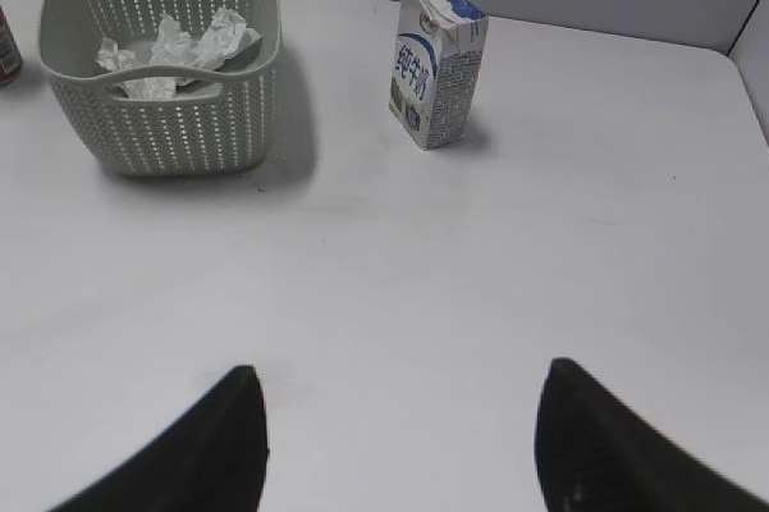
the basket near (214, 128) separation from fingertips: 368 millimetres
